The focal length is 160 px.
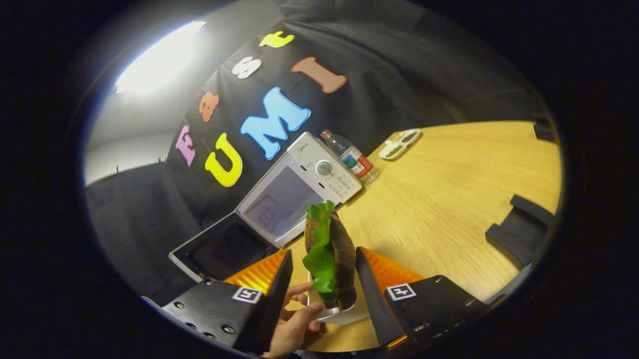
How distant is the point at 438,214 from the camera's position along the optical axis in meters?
0.18

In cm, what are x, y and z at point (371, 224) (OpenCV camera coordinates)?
(9.1, 8.5, 29.9)

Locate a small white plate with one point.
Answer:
[344,313]

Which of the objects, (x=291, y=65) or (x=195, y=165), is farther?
(x=195, y=165)

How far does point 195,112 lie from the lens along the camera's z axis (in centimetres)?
82.3

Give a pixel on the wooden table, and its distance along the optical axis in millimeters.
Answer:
[449,199], 185 millimeters

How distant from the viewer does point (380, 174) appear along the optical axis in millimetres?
466

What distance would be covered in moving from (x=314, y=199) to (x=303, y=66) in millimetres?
792

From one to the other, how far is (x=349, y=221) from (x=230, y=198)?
86.3cm

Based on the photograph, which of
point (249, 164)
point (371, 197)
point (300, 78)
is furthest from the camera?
point (249, 164)

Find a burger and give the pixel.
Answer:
(336, 259)

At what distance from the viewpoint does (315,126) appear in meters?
0.74

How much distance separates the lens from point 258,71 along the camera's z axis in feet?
2.21

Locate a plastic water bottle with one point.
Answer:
(352, 159)

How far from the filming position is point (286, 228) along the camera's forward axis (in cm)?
57.2

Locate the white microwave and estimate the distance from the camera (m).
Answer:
(325,172), 0.434 m

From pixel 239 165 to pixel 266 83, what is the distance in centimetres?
57.0

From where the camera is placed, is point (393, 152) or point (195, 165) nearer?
point (393, 152)

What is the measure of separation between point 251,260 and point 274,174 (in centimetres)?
30.1

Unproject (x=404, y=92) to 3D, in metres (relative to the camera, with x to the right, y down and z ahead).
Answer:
(0.393, -0.522, 0.599)

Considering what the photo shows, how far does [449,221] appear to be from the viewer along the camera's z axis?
0.16m

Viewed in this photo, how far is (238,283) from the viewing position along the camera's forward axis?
0.247ft

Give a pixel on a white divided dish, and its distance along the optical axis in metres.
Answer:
(401, 143), 0.481 metres
